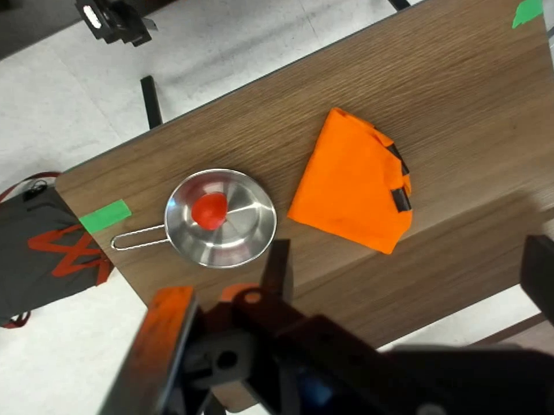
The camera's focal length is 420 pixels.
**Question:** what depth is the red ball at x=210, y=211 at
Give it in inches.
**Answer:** 20.4 in

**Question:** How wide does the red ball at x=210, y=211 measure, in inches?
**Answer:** 1.7 in

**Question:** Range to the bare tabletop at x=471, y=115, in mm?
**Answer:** 560 mm

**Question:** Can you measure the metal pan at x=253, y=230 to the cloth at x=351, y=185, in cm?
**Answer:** 14.6 cm

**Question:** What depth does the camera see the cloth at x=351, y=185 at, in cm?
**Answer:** 56.4 cm

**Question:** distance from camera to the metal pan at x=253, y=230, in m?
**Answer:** 0.571 m

